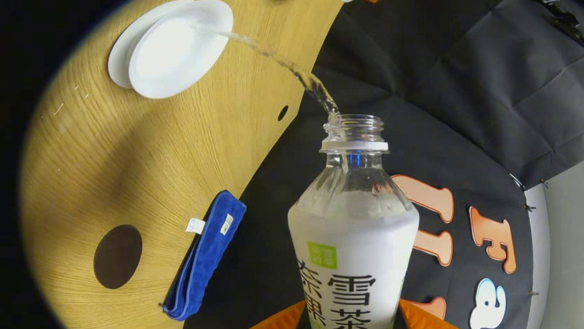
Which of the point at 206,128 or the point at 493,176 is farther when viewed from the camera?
the point at 493,176

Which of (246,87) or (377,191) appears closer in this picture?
(377,191)

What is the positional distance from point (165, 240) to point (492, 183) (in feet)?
4.402

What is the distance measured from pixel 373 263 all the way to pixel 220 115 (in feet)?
1.150

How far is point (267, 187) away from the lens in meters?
0.663

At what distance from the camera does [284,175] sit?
2.247ft

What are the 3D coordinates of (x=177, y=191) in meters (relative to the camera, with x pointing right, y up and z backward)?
(-0.188, -0.039, -0.330)

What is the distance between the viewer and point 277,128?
0.708m

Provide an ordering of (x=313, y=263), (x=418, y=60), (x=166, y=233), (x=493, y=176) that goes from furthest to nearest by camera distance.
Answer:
(x=493, y=176)
(x=418, y=60)
(x=166, y=233)
(x=313, y=263)

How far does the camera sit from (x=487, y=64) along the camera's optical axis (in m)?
0.578

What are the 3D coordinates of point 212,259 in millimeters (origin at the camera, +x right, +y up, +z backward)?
(-206, -242, -481)

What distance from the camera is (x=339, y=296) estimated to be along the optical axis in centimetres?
7.7

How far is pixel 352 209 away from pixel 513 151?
1.364 meters

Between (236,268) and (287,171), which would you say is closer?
(236,268)

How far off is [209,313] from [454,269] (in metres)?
0.779

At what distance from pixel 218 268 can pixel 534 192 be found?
210.7 centimetres

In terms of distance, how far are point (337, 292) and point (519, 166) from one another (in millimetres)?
1545

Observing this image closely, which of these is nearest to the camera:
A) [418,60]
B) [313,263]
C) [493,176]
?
[313,263]

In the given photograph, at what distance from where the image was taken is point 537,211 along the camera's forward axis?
895 millimetres

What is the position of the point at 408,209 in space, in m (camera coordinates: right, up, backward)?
(0.046, -0.020, -0.079)

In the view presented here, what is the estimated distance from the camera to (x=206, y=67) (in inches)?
6.21

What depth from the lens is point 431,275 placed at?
0.508 meters

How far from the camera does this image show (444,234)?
0.599m
